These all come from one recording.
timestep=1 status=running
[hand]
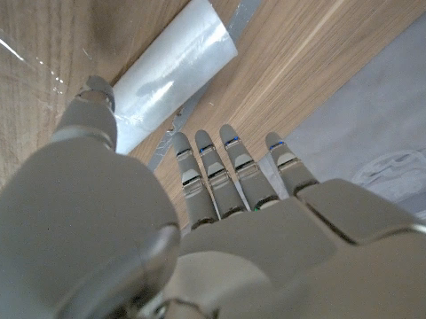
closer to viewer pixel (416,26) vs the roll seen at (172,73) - The roll seen at (172,73)
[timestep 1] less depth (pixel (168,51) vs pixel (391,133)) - Pixel (168,51)
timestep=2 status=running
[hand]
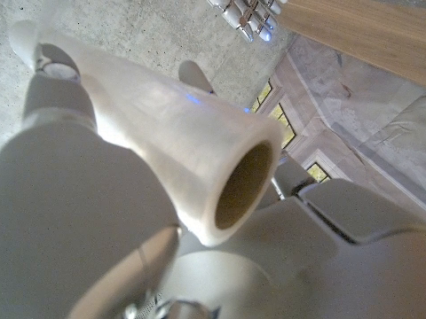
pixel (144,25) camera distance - 27 inches
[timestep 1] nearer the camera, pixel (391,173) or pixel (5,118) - Pixel (5,118)
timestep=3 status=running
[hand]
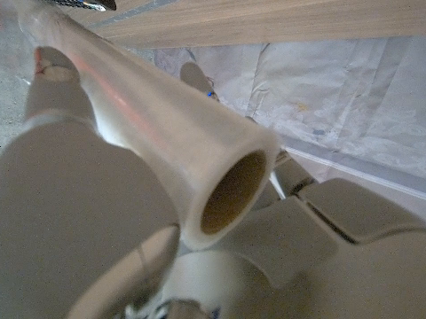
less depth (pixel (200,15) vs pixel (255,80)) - Pixel (200,15)
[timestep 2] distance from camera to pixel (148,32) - 27 inches
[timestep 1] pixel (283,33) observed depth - 8 inches
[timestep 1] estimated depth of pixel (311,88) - 12 inches
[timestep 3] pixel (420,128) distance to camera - 12 inches
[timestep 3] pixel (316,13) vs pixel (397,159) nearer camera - Pixel (316,13)
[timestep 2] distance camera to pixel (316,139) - 26 inches
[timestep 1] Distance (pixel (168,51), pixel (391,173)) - 13 inches
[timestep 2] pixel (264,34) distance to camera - 15 inches
